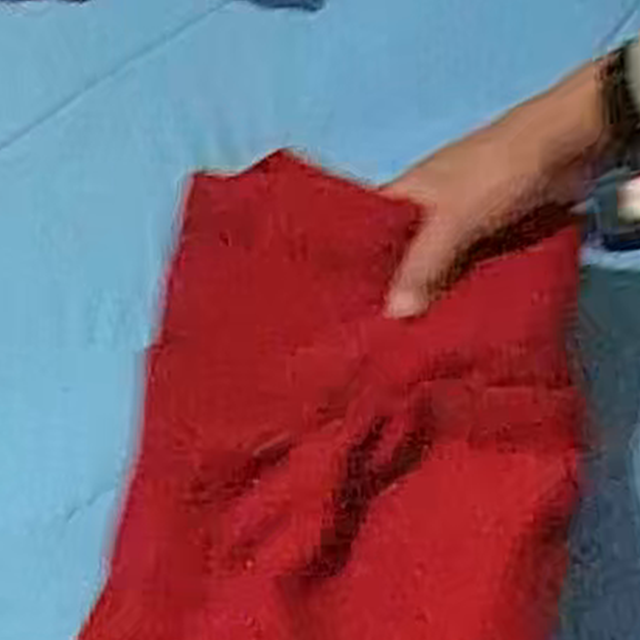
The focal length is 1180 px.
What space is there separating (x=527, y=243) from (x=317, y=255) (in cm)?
10.8

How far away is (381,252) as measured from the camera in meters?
0.623

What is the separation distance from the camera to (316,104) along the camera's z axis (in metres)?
0.835

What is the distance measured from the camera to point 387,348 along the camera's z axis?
0.610m

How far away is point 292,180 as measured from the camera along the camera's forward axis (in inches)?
25.61

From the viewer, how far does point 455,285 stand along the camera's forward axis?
61.3cm

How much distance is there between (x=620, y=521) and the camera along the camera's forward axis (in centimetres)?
66.1

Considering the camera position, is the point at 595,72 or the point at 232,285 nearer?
the point at 595,72

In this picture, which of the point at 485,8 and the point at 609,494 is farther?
the point at 485,8

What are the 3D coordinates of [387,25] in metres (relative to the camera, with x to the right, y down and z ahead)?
(0.043, -0.193, 0.785)

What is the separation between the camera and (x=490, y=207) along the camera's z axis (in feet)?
1.979

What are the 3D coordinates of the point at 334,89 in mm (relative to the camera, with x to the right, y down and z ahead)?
(9, -161, 828)

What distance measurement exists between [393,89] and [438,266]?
0.818 feet

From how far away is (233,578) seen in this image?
57.9 cm

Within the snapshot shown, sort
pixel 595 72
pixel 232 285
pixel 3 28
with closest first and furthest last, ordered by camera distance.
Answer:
pixel 595 72 < pixel 232 285 < pixel 3 28

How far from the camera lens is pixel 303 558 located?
572mm

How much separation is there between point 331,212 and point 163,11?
240mm

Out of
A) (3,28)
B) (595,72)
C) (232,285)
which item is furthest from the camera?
(3,28)

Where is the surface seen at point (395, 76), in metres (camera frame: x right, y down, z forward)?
(0.051, -0.167, 0.822)

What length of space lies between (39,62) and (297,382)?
319 mm

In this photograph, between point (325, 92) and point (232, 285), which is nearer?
point (232, 285)

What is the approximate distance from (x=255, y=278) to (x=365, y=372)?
85 mm

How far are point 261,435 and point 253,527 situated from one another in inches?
1.90
